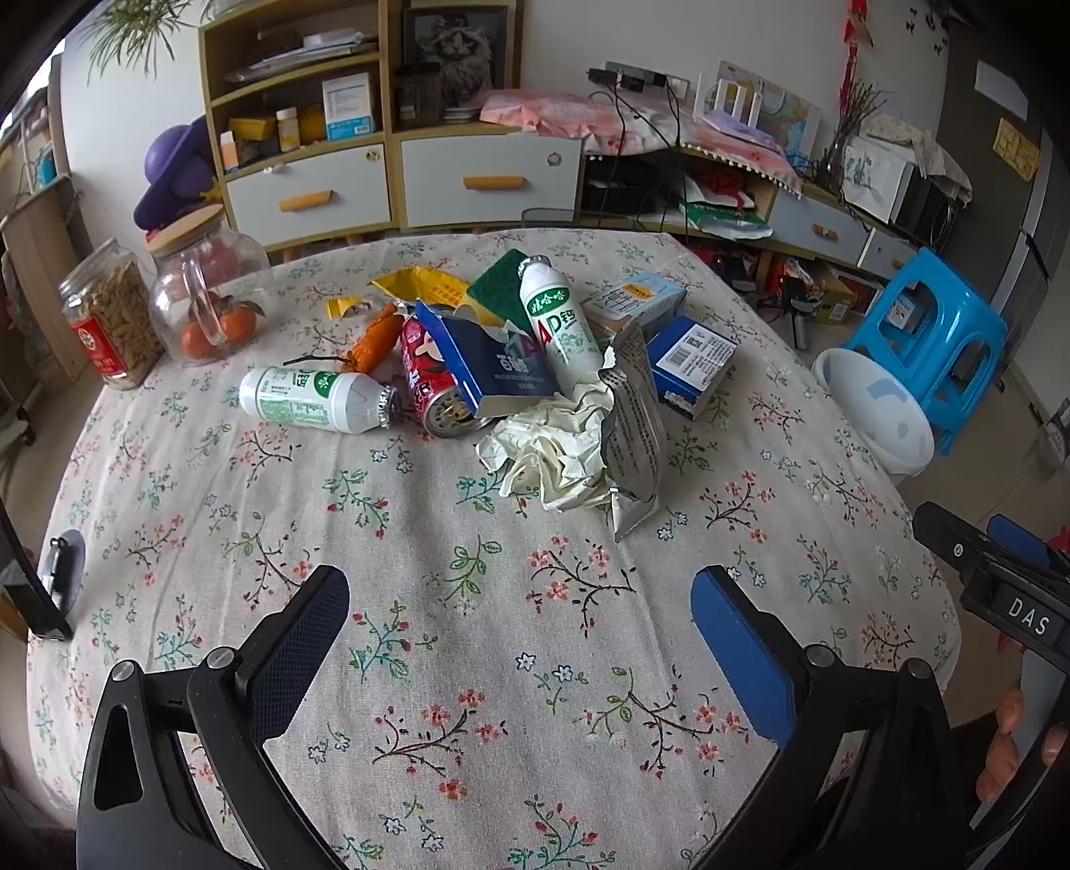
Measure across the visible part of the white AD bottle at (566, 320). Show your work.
Real size: about 3.5 cm
Edge pixels: (536, 334), (583, 313)
Size in pixels = sqrt((583 - 536)^2 + (334 - 313)^2) = 51 px
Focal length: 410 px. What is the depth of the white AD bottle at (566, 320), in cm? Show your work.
Distance from the camera = focal length * real size / size in pixels = 410 * 3.5 / 51 = 28.1 cm
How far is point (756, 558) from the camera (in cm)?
21.2
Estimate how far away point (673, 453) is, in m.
0.259
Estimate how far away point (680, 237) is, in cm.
90.7
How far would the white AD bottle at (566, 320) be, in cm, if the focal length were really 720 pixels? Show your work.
Distance from the camera = focal length * real size / size in pixels = 720 * 3.5 / 51 = 49.4 cm
